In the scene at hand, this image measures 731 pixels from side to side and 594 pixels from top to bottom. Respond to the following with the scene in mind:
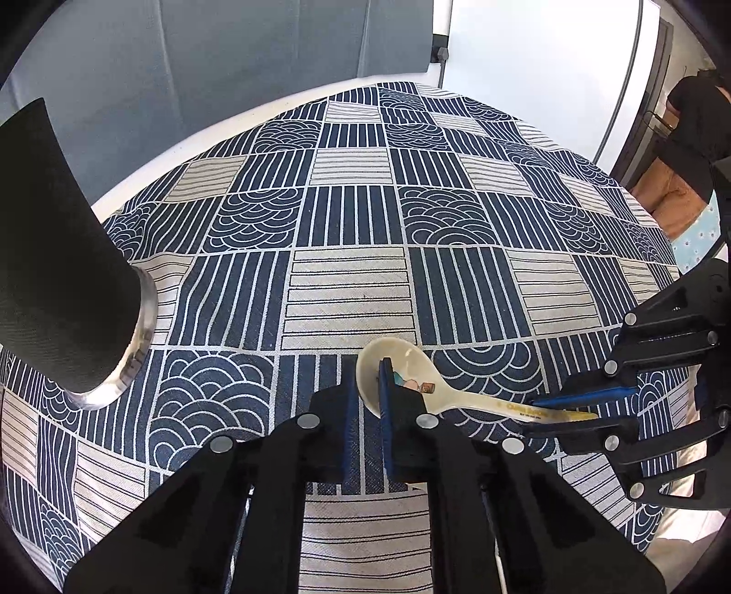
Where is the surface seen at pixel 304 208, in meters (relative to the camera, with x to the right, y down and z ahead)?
(-0.047, -0.069, 0.208)

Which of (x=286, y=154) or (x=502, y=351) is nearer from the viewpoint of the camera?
(x=502, y=351)

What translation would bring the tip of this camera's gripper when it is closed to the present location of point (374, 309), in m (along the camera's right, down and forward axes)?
(0.006, -0.028, 0.029)

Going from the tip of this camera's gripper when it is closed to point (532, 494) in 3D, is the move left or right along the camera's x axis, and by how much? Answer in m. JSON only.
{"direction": "right", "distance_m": 0.041}

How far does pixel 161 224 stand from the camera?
0.648 ft

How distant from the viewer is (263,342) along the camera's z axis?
14.5 cm

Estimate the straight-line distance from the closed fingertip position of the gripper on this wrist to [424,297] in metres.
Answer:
0.060

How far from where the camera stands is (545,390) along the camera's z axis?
0.434ft

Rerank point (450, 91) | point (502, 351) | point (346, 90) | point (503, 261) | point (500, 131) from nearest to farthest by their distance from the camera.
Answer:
point (502, 351)
point (503, 261)
point (500, 131)
point (346, 90)
point (450, 91)

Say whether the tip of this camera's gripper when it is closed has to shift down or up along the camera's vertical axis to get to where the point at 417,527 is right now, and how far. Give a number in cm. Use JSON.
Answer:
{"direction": "down", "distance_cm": 6.9}

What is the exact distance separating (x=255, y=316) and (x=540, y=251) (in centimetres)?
21.5

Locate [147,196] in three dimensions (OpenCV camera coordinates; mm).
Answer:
(-232, -108, 220)

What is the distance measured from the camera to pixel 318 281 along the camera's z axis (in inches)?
6.66

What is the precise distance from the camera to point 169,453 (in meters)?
0.104

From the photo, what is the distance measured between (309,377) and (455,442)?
0.281 ft

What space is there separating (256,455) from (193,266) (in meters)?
0.155

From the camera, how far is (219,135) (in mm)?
296

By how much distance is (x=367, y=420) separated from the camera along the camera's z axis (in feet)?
0.410

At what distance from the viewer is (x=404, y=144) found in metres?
0.278

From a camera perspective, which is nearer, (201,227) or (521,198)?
(201,227)

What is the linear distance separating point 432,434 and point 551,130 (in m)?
0.767

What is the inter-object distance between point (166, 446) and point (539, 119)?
853mm

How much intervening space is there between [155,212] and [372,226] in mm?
209

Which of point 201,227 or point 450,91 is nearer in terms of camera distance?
point 201,227

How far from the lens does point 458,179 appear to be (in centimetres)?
24.2

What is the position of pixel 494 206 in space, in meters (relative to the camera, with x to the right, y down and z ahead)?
(0.114, -0.080, 0.221)

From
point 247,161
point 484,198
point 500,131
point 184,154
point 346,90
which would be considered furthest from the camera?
point 346,90
